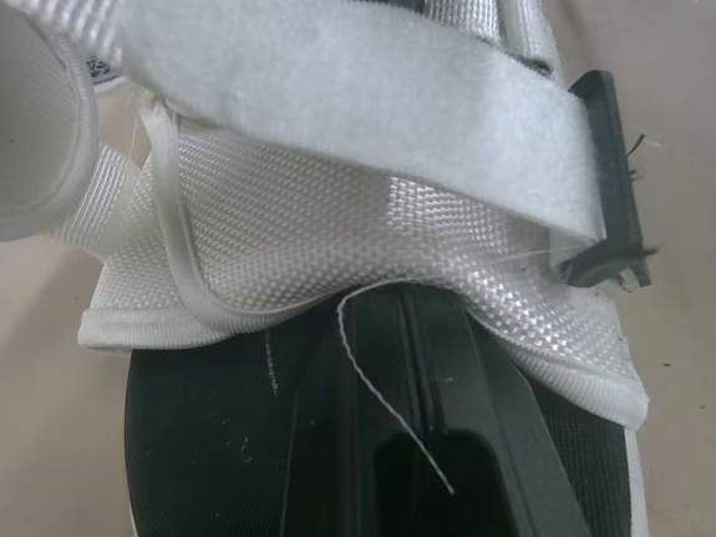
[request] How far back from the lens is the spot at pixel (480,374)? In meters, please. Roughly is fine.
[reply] 0.06 m.
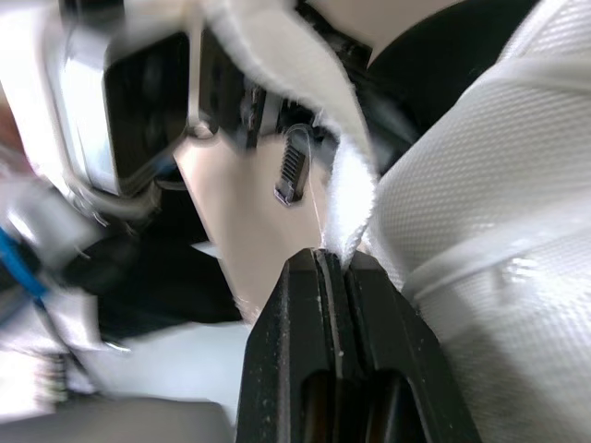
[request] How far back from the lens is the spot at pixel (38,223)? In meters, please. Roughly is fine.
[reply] 0.21 m.
